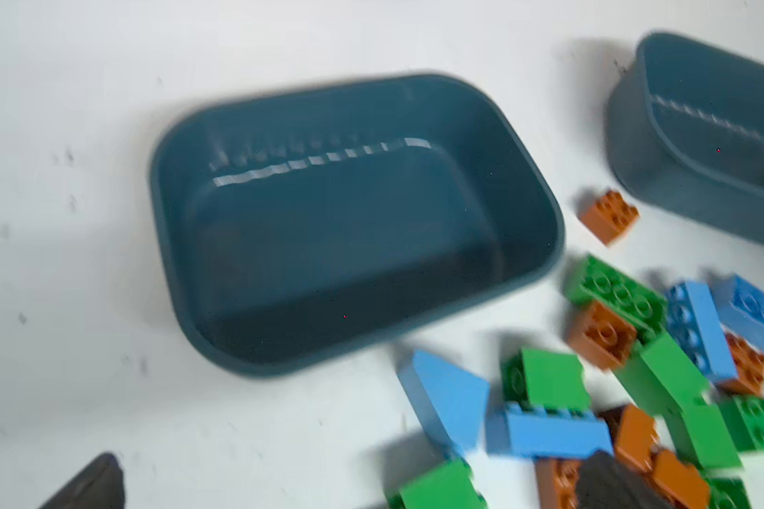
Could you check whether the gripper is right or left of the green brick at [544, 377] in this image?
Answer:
left
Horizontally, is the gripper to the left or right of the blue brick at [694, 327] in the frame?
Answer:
left
